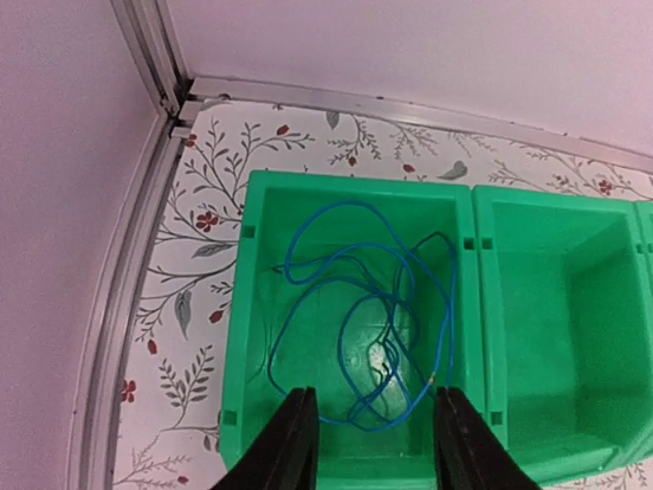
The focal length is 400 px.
fingertips to the green bin at x=395, y=457 along approach axis: 0.064 meters
gripper lateral delta to the green bin at x=395, y=457: right 0.012 meters
